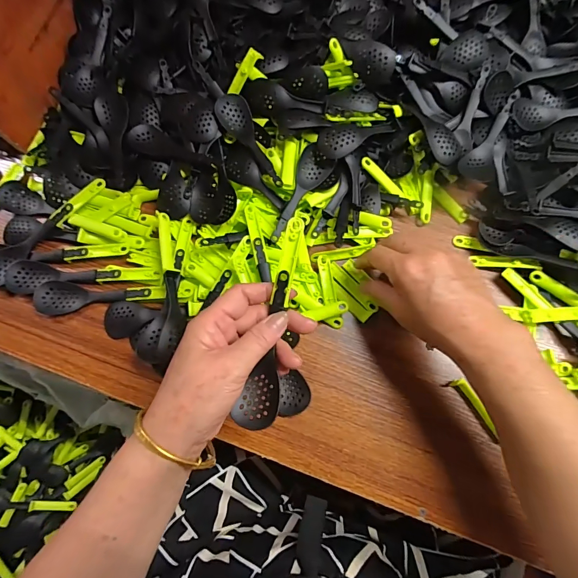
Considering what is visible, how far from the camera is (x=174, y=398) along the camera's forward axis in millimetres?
245

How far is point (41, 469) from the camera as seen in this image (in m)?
0.700

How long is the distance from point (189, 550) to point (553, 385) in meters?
0.408

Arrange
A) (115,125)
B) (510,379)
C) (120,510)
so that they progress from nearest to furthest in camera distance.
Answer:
(120,510)
(510,379)
(115,125)

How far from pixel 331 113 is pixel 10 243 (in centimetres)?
42.4

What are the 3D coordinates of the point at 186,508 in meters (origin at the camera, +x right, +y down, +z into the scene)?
(-0.121, 0.258, 0.420)

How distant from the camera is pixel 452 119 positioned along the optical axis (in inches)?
16.76

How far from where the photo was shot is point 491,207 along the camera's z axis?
41.6cm

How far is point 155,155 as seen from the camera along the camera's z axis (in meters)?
0.437

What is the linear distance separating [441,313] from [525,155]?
0.251 metres

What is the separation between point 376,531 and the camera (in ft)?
1.426

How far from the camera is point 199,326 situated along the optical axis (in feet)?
0.891

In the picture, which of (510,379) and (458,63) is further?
(458,63)

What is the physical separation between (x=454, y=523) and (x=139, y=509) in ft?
0.978

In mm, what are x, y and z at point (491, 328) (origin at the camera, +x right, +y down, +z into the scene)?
(165, 32, 290)

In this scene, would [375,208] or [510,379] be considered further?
[375,208]

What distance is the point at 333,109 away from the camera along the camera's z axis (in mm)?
423

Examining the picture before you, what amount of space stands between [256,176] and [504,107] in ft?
0.985

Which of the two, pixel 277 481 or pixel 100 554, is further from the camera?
pixel 277 481

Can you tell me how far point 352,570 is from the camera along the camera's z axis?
36.0cm

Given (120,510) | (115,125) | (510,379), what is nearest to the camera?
(120,510)

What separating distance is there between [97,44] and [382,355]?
53.4 cm

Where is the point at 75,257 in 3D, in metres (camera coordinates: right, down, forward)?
(-0.252, -0.037, 0.421)
